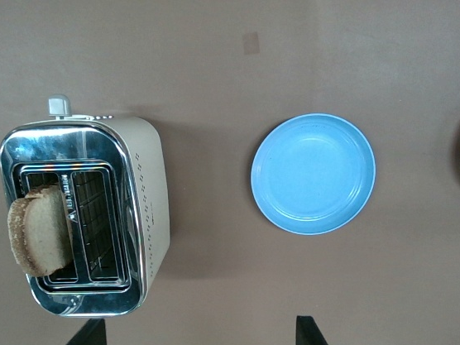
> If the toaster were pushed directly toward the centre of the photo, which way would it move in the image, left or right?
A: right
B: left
A
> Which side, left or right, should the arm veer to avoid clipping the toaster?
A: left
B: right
B
